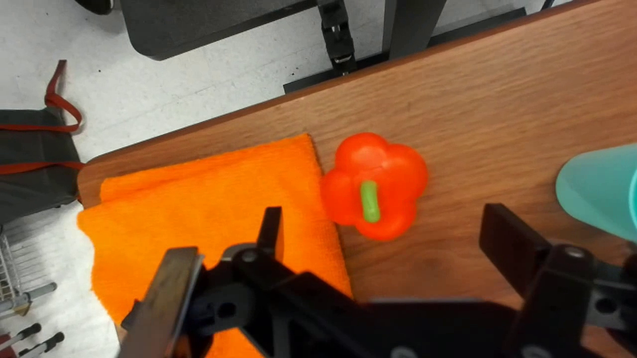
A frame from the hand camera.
distance camera the red toy bell pepper at (374, 183) -> 158mm
the red toy bell pepper at (374, 183), width -> 42mm
